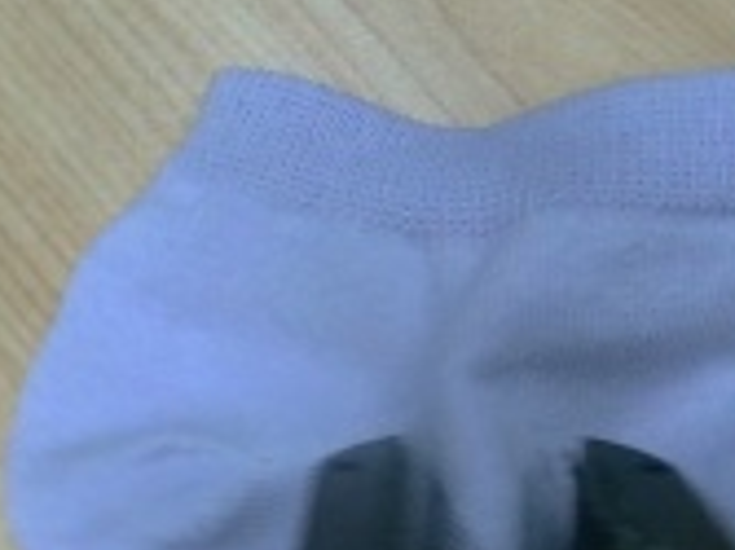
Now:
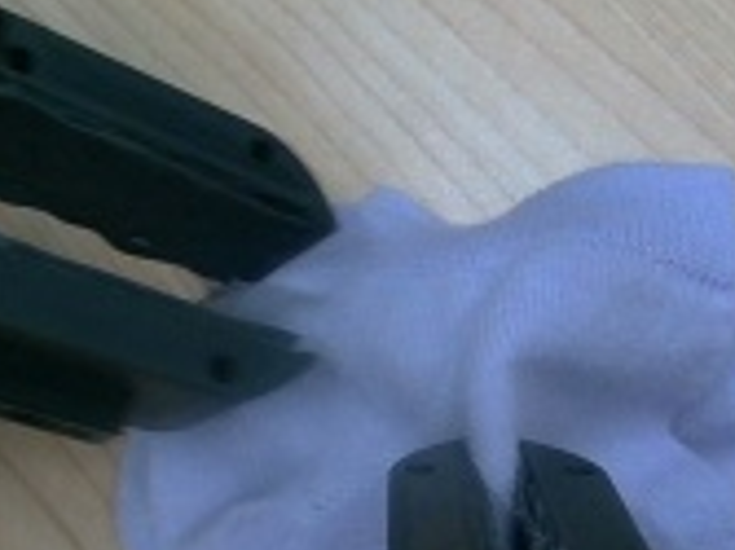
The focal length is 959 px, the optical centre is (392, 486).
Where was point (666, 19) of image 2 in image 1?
out of view
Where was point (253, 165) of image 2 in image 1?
moved
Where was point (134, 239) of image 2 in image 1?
moved
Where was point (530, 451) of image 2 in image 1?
moved
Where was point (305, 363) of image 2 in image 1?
moved
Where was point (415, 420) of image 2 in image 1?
moved
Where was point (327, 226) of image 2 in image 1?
moved
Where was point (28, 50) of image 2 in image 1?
moved
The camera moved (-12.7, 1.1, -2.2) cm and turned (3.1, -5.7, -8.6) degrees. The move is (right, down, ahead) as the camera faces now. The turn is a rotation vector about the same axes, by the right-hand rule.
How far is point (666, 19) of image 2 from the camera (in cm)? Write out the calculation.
Same point in image 1: out of view, so can't triangulate
Depth by eye ≈ 16.4 cm
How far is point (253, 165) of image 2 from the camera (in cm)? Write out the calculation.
Same point in image 1: it moved, so can't triangulate
Depth by eye ≈ 11.0 cm
